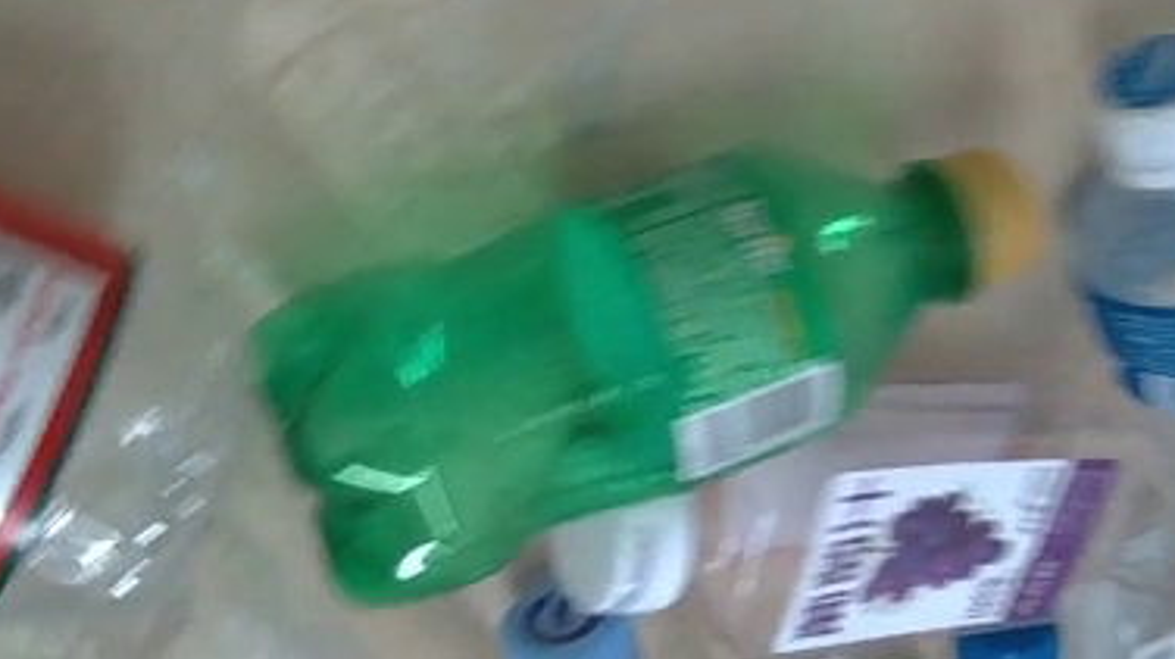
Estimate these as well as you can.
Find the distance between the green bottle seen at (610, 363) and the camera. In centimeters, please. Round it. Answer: approximately 21 cm
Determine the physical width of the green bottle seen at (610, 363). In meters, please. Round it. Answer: approximately 0.06 m
